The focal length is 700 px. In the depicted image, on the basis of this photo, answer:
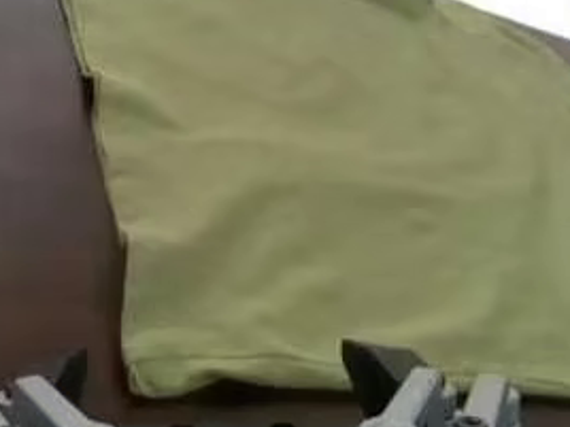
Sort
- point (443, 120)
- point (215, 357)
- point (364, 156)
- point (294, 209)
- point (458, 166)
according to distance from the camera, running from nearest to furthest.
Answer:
point (215, 357), point (294, 209), point (364, 156), point (458, 166), point (443, 120)

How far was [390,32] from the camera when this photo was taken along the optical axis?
1.996 feet

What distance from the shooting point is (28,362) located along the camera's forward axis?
0.710 ft

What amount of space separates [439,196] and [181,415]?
0.801 feet

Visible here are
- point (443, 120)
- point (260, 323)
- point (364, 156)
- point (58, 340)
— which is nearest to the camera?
point (58, 340)

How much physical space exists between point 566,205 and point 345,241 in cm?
22.0

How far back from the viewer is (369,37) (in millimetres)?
579

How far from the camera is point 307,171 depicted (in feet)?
1.25

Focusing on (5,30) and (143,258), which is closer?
(143,258)

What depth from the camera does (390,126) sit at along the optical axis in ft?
1.54

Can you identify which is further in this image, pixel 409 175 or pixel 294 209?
pixel 409 175

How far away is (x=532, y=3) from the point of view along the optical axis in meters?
1.11

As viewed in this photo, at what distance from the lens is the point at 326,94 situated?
0.46m

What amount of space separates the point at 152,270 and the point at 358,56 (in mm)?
321

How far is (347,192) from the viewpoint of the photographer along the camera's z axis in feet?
1.26

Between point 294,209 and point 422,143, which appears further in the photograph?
point 422,143

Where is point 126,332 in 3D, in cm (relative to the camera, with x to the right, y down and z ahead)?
(-5.6, 4.2, 24.2)

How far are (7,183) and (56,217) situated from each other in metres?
0.03

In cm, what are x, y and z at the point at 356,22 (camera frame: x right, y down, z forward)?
(5.7, -15.9, 59.0)

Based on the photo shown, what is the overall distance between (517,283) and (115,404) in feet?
0.82

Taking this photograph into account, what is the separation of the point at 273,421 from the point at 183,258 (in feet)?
0.24

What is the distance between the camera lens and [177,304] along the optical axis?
0.869ft

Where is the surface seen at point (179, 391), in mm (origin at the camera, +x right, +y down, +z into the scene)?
(-36, 60, 235)
